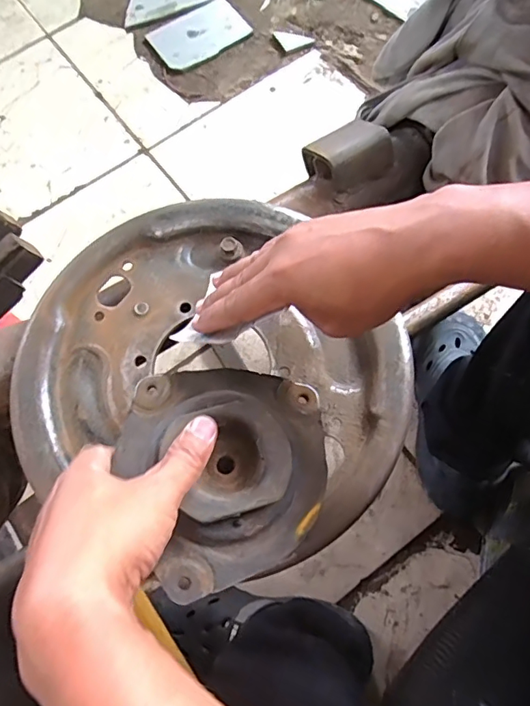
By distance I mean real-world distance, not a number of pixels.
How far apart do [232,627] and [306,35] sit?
102.0 cm

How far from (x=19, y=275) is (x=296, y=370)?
0.414m

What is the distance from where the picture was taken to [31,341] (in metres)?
0.387

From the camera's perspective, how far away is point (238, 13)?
3.204 feet

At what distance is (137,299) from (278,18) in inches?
34.00

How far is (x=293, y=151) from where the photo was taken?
2.972 feet

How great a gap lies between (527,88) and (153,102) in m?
0.711

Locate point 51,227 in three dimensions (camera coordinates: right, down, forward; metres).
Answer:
(-0.368, -0.216, 0.861)

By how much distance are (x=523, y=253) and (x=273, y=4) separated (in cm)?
100.3

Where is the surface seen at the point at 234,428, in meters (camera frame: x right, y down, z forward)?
(-0.021, 0.050, 0.333)

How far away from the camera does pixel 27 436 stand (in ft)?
1.199

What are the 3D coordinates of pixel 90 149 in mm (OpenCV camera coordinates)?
(-318, -370, 909)

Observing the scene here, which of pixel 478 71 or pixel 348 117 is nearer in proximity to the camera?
pixel 478 71

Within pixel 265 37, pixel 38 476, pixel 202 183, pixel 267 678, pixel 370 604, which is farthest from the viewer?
pixel 265 37

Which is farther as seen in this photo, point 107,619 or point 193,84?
point 193,84

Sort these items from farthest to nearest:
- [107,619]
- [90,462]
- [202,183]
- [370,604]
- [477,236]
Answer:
1. [202,183]
2. [370,604]
3. [90,462]
4. [477,236]
5. [107,619]

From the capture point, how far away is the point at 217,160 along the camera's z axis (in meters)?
0.903

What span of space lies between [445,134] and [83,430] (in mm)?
393

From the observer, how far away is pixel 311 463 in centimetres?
32.8

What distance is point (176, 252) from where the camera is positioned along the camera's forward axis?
1.406 feet

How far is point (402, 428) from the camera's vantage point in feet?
1.176

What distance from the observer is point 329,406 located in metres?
0.378

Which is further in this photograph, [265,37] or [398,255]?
[265,37]
